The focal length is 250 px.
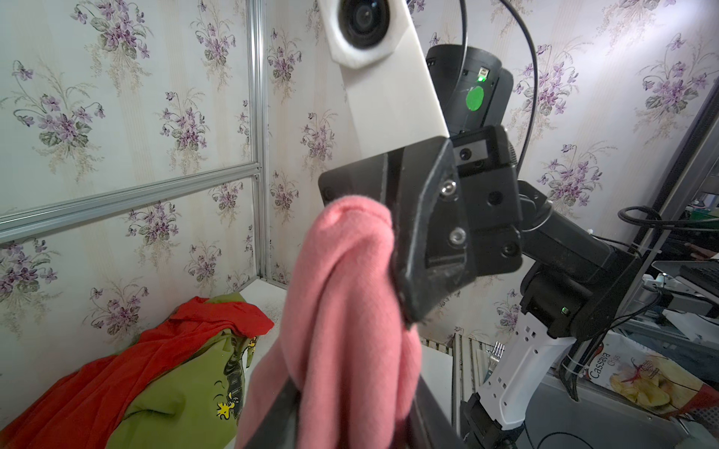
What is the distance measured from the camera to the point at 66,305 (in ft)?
1.62

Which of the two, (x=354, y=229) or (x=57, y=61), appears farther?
(x=57, y=61)

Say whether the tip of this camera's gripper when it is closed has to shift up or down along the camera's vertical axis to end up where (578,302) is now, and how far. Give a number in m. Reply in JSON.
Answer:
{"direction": "down", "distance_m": 0.052}

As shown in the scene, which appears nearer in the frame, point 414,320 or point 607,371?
point 414,320

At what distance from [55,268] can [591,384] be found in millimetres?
1282

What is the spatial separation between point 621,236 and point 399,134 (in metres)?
0.76

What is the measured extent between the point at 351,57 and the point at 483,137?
0.07m

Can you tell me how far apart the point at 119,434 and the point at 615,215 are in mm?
1059

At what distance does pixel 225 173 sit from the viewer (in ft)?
2.44

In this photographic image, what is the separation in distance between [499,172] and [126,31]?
710 millimetres

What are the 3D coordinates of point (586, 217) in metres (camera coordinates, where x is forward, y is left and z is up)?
(0.599, -0.552, 0.008)

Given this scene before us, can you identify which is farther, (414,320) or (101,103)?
(101,103)

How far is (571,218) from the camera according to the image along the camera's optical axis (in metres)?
0.61

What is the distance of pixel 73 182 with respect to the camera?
0.47 metres

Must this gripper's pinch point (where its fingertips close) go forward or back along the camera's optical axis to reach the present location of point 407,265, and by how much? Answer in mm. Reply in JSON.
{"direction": "back", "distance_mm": 29}

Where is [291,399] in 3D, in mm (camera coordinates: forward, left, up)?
(69, 17, -46)

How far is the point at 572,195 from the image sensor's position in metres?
0.60

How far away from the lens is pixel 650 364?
2.056 ft

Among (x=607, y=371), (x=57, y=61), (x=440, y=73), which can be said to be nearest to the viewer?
(x=440, y=73)

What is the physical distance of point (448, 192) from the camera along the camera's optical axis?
0.11 m

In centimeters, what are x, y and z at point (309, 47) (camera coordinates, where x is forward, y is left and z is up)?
(70.9, 12.9, 45.6)

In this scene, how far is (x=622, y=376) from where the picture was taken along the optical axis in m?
0.67

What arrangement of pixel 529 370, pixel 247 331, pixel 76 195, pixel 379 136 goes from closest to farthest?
pixel 379 136 → pixel 529 370 → pixel 76 195 → pixel 247 331

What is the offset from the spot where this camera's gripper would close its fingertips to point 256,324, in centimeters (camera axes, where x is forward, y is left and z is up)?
(56.5, 25.6, -20.1)

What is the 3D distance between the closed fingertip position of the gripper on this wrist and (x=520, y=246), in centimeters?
9.5

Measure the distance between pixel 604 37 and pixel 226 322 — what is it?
1.00m

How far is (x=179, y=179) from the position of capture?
0.60 m
